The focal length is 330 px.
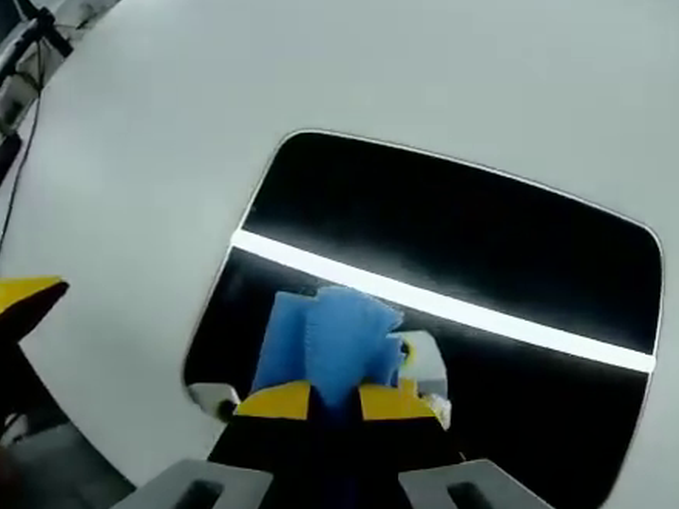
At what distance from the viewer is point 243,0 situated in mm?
257

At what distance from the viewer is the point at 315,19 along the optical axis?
0.220 meters

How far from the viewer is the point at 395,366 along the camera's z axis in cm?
11.5

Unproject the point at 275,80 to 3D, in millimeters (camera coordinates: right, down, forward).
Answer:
(-43, -122, 202)

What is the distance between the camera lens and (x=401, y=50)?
0.192m

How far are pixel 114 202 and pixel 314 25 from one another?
0.693 ft

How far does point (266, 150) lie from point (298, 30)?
0.127 m

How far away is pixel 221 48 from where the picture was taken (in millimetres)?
230

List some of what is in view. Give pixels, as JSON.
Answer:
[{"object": "dark rectangular mirror", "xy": [452, 247]}]

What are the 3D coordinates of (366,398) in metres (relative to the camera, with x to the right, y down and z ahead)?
(0.009, 0.045, 0.095)

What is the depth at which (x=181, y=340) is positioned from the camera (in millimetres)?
157

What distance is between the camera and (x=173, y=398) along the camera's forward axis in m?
0.147

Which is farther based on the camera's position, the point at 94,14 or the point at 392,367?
the point at 94,14

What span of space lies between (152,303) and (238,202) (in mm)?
79

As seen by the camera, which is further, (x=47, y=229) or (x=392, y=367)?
(x=47, y=229)

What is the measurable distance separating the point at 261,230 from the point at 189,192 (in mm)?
64

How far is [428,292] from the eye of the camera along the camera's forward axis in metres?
0.139
